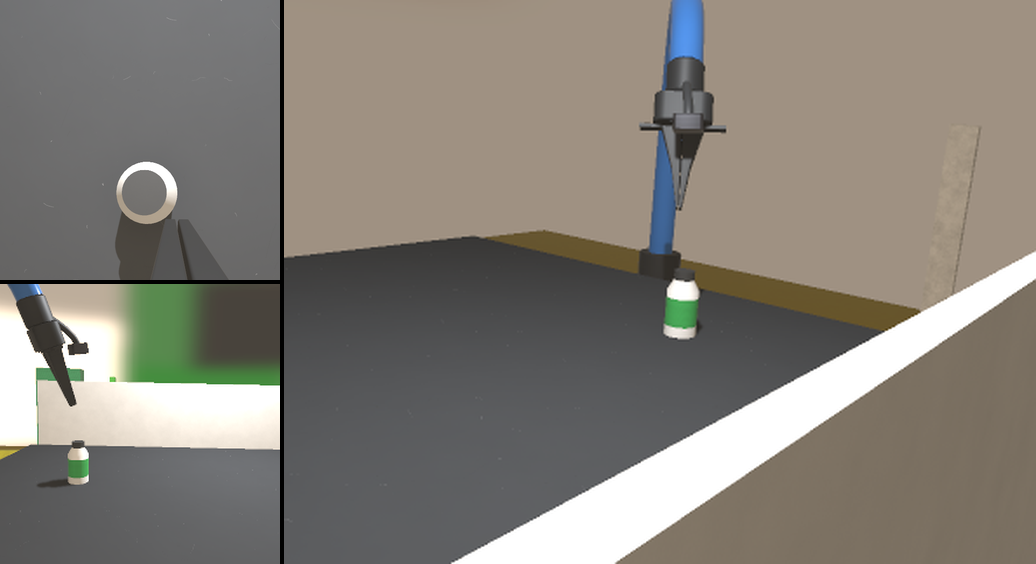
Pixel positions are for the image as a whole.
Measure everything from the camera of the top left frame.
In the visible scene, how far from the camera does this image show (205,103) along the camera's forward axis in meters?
0.297

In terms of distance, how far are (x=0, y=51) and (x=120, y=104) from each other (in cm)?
15.3

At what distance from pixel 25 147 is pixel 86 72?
10.3 cm

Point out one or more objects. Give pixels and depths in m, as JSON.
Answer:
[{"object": "bottle", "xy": [147, 193], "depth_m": 0.191}]

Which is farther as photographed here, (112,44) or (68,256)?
(112,44)

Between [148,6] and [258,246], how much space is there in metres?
0.274

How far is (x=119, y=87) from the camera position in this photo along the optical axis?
1.008 ft

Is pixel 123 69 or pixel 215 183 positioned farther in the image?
pixel 123 69

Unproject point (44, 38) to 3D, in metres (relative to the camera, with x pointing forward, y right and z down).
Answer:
(0.325, -0.108, -0.114)

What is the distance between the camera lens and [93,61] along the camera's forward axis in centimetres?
31.5

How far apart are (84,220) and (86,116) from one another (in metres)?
0.106

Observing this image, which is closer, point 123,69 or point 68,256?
point 68,256

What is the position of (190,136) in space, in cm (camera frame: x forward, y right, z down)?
(29.2, 5.2, -0.4)

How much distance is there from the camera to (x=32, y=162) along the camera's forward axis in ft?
0.983

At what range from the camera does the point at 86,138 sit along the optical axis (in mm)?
300

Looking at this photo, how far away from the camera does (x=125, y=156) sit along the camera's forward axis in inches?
11.54

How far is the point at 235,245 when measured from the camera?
269mm

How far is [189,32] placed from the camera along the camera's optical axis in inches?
12.30
